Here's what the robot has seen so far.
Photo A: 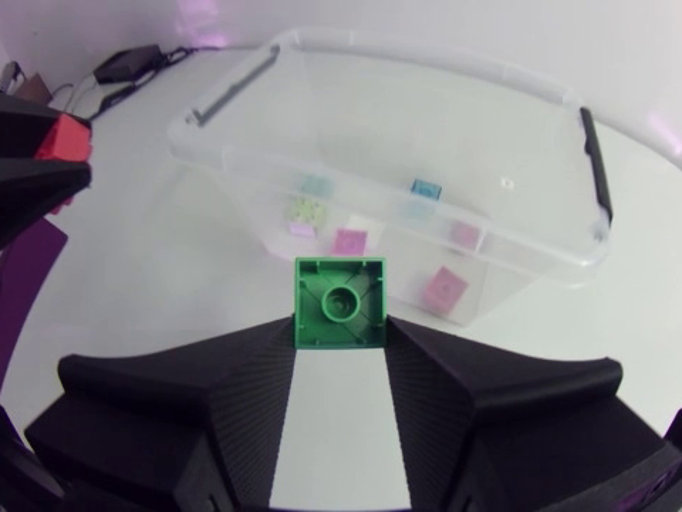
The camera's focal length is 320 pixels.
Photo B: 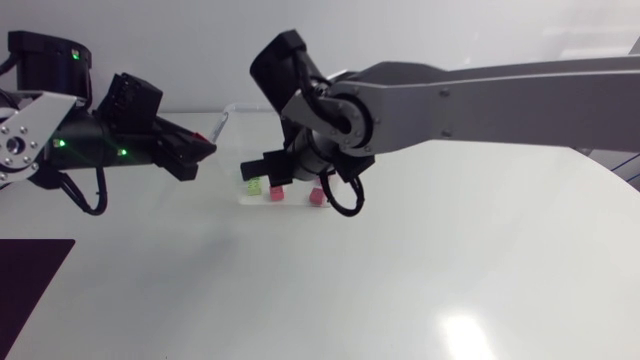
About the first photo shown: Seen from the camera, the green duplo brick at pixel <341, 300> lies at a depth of 113 millimetres.
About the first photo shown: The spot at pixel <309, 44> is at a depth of 261 millimetres.
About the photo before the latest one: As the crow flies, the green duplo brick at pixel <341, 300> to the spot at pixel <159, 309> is 287 millimetres.
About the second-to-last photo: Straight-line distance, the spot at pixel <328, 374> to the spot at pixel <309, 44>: 307 millimetres.
